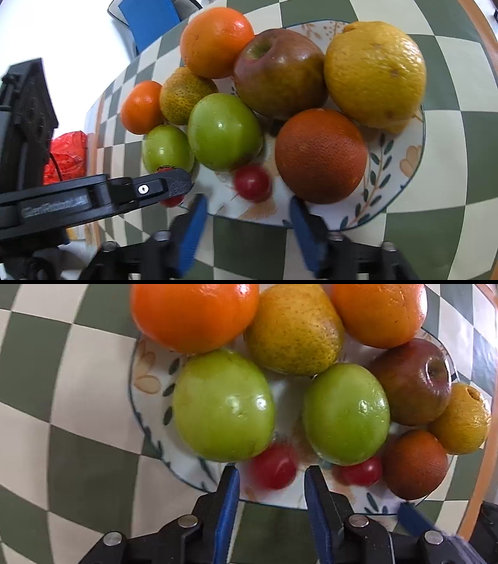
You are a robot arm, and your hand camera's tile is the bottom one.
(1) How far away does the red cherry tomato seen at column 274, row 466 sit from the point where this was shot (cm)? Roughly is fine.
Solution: Looks like 14 cm.
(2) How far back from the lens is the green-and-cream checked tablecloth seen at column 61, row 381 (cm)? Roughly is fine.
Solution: The depth is 14 cm.
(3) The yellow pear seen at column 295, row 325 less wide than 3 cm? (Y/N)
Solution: N
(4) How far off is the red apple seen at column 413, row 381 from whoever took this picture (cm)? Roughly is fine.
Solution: I'd estimate 14 cm.
